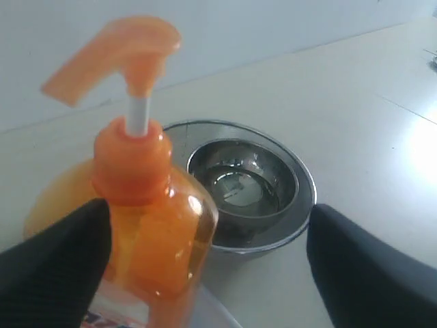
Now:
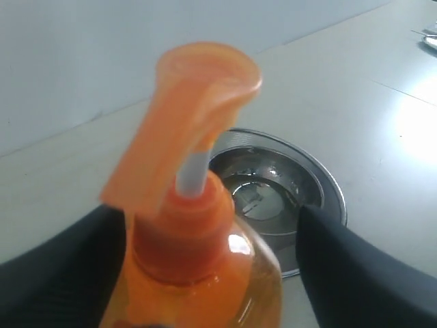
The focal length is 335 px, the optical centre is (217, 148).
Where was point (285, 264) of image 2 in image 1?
[249, 243]
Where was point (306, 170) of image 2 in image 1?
[286, 165]
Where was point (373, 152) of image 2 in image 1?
[362, 159]
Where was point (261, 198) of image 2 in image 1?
[242, 187]
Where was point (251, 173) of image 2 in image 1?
[235, 164]
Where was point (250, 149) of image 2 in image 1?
[236, 142]
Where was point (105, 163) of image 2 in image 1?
hidden
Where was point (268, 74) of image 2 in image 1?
[273, 80]
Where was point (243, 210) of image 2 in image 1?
[224, 196]
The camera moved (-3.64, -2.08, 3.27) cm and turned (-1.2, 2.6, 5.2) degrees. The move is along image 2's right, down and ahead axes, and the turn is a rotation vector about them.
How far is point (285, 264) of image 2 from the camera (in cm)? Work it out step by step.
Same point in image 1: (249, 243)
Lens distortion: small
With the camera's turn undone = (249, 243) rotated by (1.2, -2.6, -5.2) degrees = (242, 233)
Parallax in x = 242 - 285 = -43 px
Pixels from centre = 242 - 217 = 25 px
Depth = (focal length * move right - pixels from centre * move ahead) / parallax = (335 * (-3.64) - 25 * 3.27) / (-43) = (-1219.4 - 81.75) / (-43) = -1301.15 / (-43) = 30.3 cm
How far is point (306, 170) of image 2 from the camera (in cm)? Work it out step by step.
Same point in image 1: (286, 165)
Lens distortion: small
With the camera's turn undone = (286, 165) rotated by (1.2, -2.6, -5.2) degrees = (271, 152)
Parallax in x = 271 - 306 = -35 px
Pixels from centre = 271 - 217 = 54 px
Depth = (focal length * move right - pixels from centre * move ahead) / parallax = (335 * (-3.64) - 54 * 3.27) / (-35) = (-1219.4 - 176.58) / (-35) = -1395.98 / (-35) = 39.9 cm
